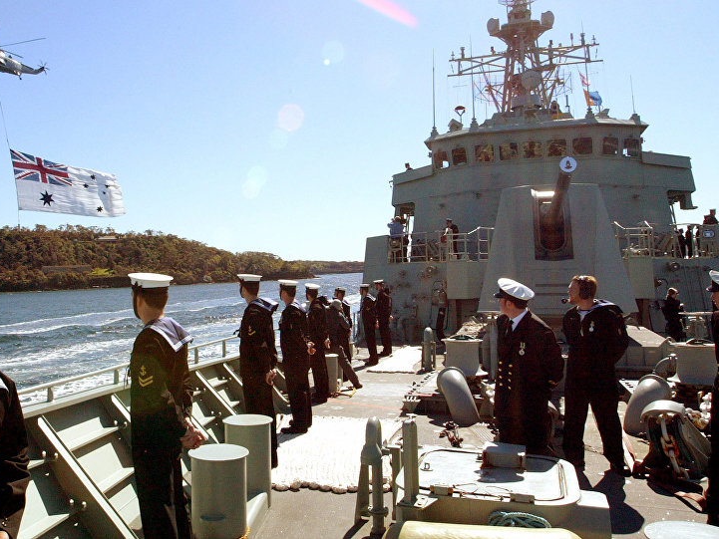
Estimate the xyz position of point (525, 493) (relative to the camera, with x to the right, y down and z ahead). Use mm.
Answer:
(657, 895, 2411)

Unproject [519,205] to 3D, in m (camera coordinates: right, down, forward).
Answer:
(2.13, -0.85, 8.10)

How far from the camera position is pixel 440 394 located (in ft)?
19.0

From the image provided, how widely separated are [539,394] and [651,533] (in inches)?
75.5

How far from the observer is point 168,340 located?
8.87ft

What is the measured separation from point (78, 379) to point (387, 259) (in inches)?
426

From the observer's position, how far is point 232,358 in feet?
19.7

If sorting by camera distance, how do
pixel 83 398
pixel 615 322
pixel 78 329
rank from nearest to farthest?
pixel 83 398, pixel 615 322, pixel 78 329

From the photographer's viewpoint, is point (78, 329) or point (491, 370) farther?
point (78, 329)

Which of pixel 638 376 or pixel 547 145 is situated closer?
pixel 638 376

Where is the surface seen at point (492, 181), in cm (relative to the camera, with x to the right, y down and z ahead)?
(323, -215, 1478)

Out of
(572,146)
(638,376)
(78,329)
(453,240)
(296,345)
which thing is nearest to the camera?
(296,345)

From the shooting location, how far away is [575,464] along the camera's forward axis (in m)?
4.18

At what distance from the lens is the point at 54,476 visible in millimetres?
2901

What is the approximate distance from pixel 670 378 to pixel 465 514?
4582 mm

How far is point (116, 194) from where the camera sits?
7.38 m

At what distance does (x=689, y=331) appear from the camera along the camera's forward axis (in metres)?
8.01

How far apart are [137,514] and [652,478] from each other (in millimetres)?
3212

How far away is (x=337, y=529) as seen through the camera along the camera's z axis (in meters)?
3.27

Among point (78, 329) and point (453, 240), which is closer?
point (453, 240)

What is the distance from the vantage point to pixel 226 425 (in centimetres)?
352

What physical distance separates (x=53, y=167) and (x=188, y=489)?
183 inches

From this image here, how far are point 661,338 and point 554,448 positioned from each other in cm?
308
